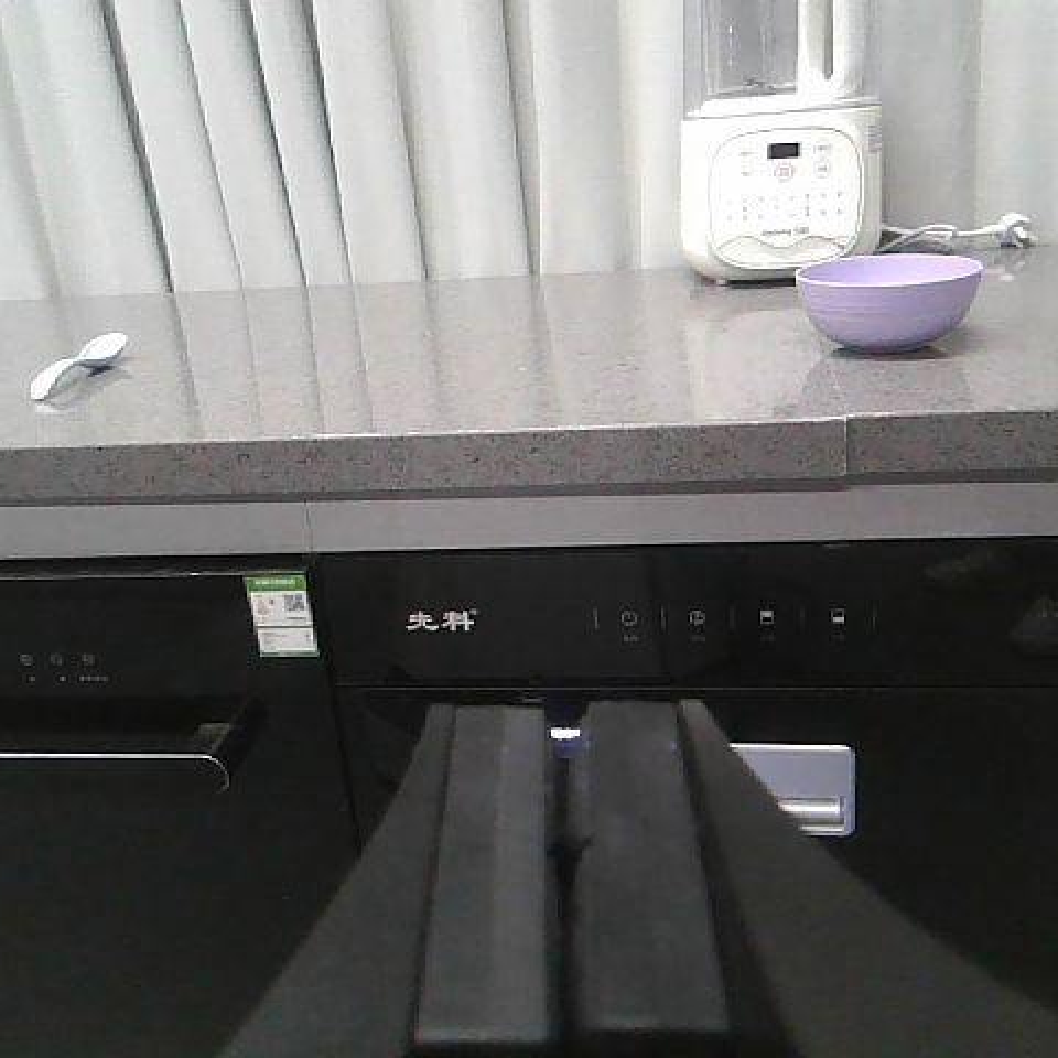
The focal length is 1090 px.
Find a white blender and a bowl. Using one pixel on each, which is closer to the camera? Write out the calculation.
White blender: pixel (781, 133), depth ≈ 105.9 cm
Bowl: pixel (884, 303), depth ≈ 77.7 cm
Compare the depths: 77.7 < 105.9
Closer: bowl
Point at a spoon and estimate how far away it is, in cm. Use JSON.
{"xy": [102, 351], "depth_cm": 98.5}
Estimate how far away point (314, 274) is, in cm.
137.2
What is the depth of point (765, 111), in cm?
106.5
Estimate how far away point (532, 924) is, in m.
0.081
